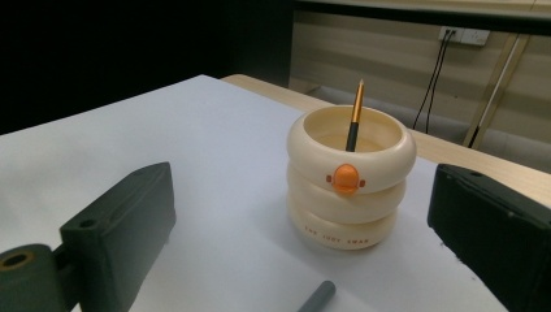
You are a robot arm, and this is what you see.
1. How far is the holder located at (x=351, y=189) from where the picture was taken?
7.7 in
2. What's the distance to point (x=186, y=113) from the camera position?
18.7 in
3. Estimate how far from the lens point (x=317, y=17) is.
60.4 in
